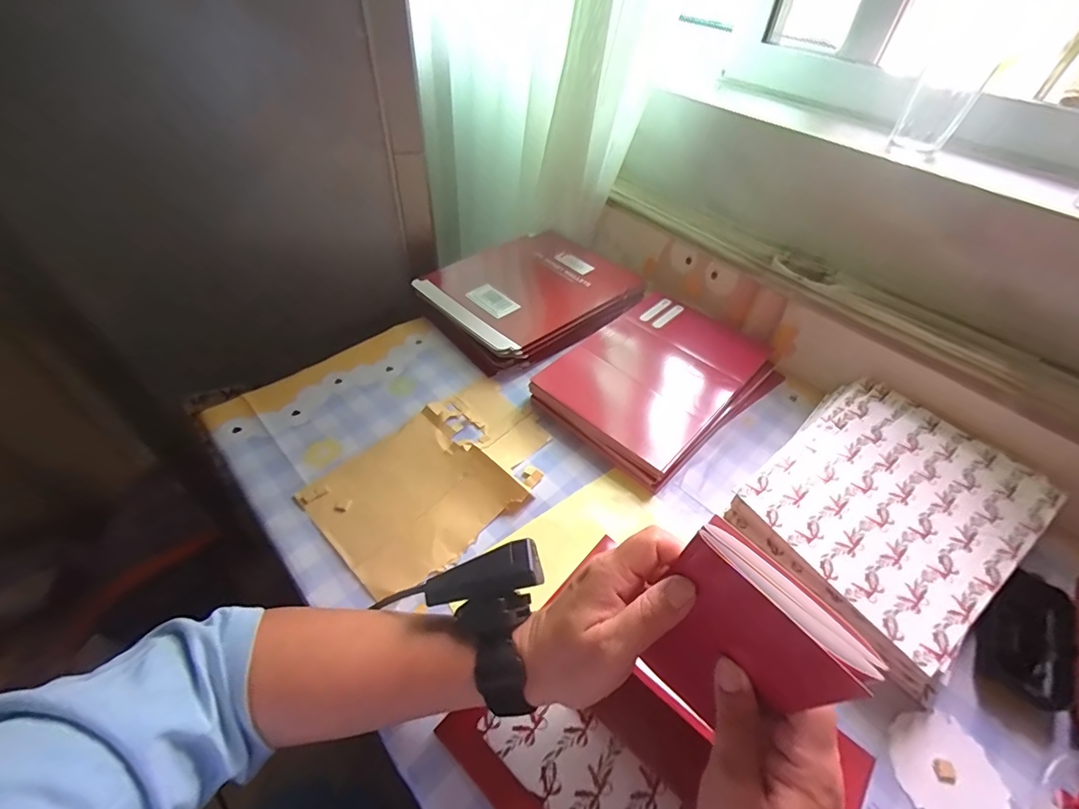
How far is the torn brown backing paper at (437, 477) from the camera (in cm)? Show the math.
Endpoints: (336, 552), (537, 418)
Actual span ≈ 23.9 cm
Span in pixels = √((537 - 336)² + (552 - 418)²) = 242 px
Focal length ≈ 470 px
Depth = focal length × actual span / span in pixels = 470 × 23.9 / 242 = 46.4 cm
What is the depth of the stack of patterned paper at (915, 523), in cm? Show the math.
Endpoints: (779, 448), (995, 596)
Actual span ≈ 24.2 cm
Span in pixels = √((995 - 779)² + (596 - 448)²) = 262 px
Depth = focal length × actual span / span in pixels = 470 × 24.2 / 262 = 43.4 cm
